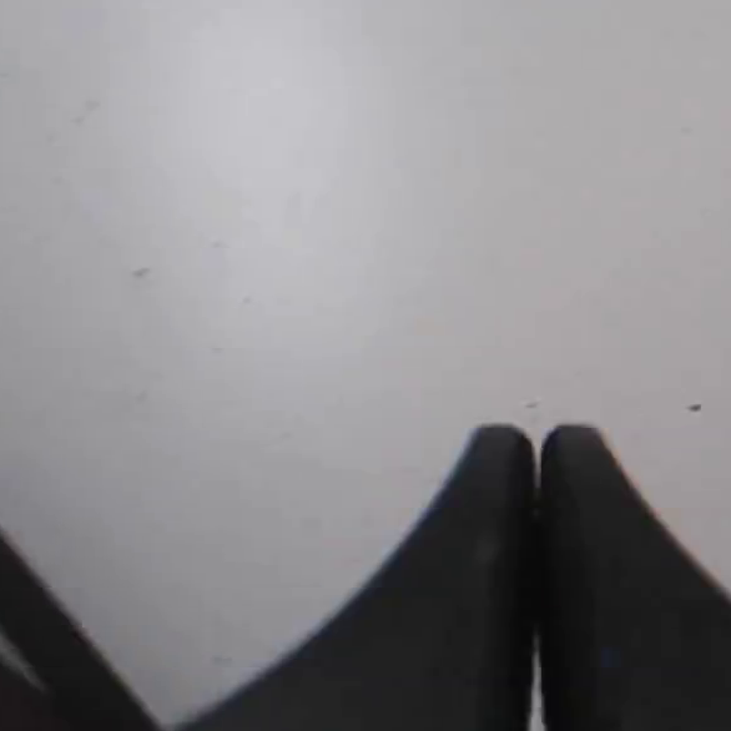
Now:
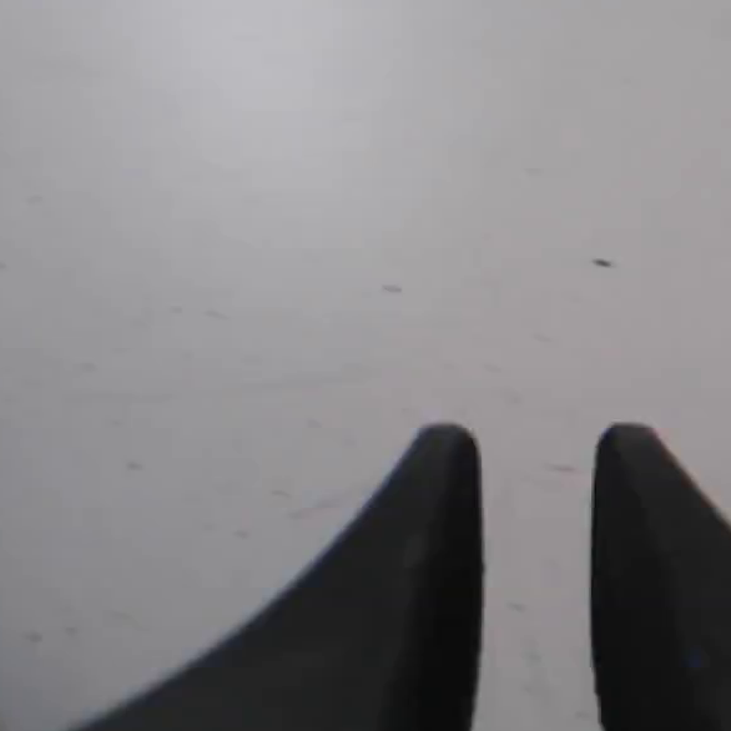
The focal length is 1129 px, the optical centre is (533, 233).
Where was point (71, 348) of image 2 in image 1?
[269, 401]
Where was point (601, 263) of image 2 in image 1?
[702, 383]
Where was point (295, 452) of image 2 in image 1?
hidden
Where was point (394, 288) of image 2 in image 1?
[536, 383]
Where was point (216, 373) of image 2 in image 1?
[385, 434]
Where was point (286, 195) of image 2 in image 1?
[457, 299]
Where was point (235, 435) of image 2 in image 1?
[395, 487]
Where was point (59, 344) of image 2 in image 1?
[260, 396]
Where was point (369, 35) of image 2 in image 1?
[535, 184]
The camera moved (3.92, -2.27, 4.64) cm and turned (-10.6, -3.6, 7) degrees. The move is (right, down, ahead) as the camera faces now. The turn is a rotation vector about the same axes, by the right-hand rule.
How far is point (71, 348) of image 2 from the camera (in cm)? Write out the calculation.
Match in image 1: (269, 401)
Lens distortion: small
Without the rotation = (269, 401) rotated by (10.6, 3.6, -7) degrees = (355, 216)
Disparity in x = 355 - 71 = 284 px
Pixels from centre = 355 - 533 = -178 px
Depth = (focal length · move right - pixels from centre · move ahead) / disparity = (1129 · 3.92 - (-178) · 4.64) / 284 = (4425.68 - (-825.92)) / 284 = 5251.6 / 284 = 18.5 cm
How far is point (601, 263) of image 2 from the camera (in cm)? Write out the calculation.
Match in image 1: (702, 383)
Lens distortion: small
Without the rotation = (702, 383) rotated by (10.6, 3.6, -7) degrees = (779, 148)
Disparity in x = 779 - 601 = 178 px
Pixels from centre = 779 - 533 = 246 px
Depth = (focal length · move right - pixels from centre · move ahead) / disparity = (1129 · 3.92 - 246 · 4.64) / 178 = (4425.68 - 1141.44) / 178 = 3284.24 / 178 = 18.5 cm
